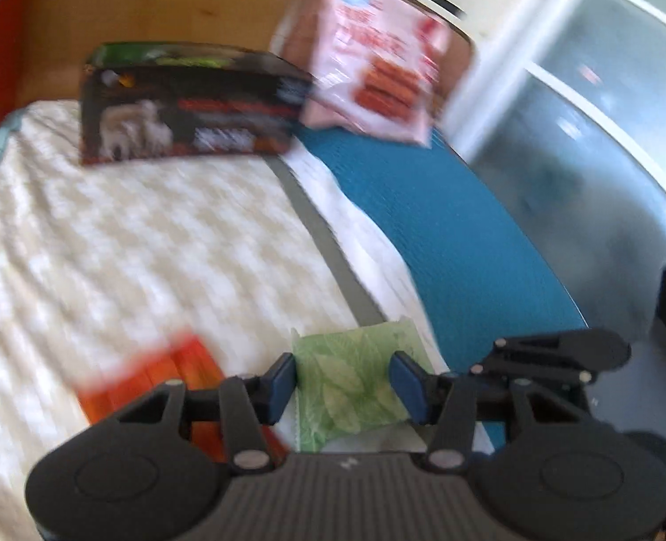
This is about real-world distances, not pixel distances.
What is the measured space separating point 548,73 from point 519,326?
0.489 metres

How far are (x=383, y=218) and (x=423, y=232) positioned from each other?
0.044 metres

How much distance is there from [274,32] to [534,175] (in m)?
0.500

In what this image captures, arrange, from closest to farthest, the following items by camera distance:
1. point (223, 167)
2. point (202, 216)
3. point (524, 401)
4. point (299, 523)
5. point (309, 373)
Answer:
point (299, 523), point (524, 401), point (309, 373), point (202, 216), point (223, 167)

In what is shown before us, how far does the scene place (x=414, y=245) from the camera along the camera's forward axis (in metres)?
0.281

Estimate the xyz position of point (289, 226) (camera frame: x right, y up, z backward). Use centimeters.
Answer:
(-3.1, 3.2, -23.5)

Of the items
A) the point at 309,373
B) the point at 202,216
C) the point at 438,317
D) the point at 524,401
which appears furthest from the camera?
the point at 438,317

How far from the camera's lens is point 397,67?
36.4 centimetres

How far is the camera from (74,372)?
4.42 inches

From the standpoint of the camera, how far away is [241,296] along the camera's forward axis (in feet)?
0.593

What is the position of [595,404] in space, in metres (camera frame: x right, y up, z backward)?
(0.126, -0.064, -0.111)

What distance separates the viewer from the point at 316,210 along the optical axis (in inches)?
10.20

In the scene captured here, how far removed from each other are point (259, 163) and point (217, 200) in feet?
0.241

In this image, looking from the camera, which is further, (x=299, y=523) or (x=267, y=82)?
(x=267, y=82)

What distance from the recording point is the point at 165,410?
0.077 meters

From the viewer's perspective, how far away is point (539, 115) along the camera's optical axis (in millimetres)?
465

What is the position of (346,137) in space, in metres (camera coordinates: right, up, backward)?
(0.015, 0.162, -0.378)

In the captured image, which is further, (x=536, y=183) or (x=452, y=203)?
(x=536, y=183)

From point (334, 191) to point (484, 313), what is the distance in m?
0.169

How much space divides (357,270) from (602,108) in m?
0.524

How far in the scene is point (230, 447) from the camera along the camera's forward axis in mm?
61

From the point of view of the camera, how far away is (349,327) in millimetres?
195
